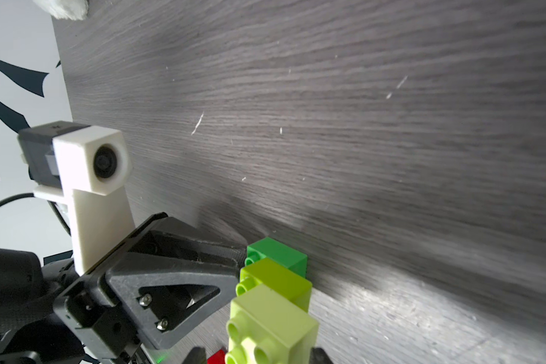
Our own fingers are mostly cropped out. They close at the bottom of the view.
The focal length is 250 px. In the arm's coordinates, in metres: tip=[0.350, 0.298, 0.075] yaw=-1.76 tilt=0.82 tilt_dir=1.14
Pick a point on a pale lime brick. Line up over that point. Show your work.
Pale lime brick: at (274, 323)
Spot straight below the gripper: (269, 357)
Error right in the picture ≈ -0.003 m
Error up in the picture ≈ 0.010 m
Picture right, in the arm's axes = (cos(yaw), sin(yaw)) = (cos(-1.76), sin(-1.76)) = (-0.188, -0.982)
Picture up, in the arm's axes = (-sin(yaw), cos(yaw)) = (0.982, -0.188)
Move = error right * picture right + error up * picture up = -0.003 * (-0.188, -0.982) + 0.010 * (0.982, -0.188) = (0.010, 0.001) m
New position = tip + move = (0.350, 0.298) + (0.010, 0.001) = (0.360, 0.299) m
Distance to move = sqrt(0.010^2 + 0.001^2) = 0.010 m
Lined up already (within 0.02 m)? 0.010 < 0.02, so yes
